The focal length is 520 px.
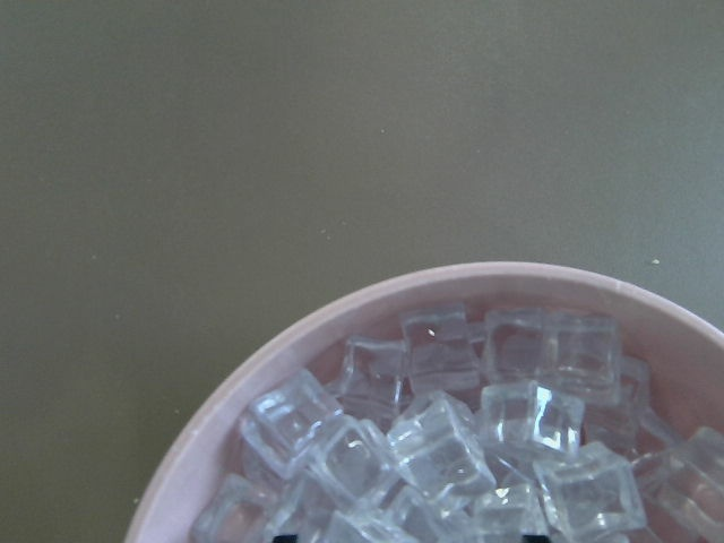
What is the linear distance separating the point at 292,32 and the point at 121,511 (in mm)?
223

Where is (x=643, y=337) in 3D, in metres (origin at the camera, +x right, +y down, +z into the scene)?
(0.080, 0.019, 0.150)

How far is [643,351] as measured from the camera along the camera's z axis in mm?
155

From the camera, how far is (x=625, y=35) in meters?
0.250

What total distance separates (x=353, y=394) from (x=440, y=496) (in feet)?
0.133

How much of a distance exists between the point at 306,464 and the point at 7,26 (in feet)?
0.764

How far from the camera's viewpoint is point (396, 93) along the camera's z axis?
0.241 m

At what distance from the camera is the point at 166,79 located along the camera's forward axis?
23.6 centimetres

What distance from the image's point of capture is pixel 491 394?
0.167 m

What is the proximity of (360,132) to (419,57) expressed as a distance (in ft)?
0.151

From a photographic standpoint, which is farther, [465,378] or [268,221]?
[268,221]

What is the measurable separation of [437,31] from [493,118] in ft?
0.161

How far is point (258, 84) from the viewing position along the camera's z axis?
9.38 inches

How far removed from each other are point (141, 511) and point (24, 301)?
0.141 m

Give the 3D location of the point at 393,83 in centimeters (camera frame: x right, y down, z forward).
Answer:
(1.4, -8.6, 24.2)

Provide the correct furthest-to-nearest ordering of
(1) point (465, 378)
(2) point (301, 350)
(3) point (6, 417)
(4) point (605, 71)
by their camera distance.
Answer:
(4) point (605, 71)
(3) point (6, 417)
(1) point (465, 378)
(2) point (301, 350)

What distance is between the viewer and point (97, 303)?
0.739ft

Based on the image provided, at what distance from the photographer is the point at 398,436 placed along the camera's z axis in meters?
0.161

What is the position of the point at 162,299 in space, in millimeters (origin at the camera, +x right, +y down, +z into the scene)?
(-87, 13, 227)

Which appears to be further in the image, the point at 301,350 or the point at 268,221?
the point at 268,221

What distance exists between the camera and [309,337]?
13.8cm

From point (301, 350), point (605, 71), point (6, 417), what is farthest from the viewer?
point (605, 71)

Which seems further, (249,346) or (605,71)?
(605,71)
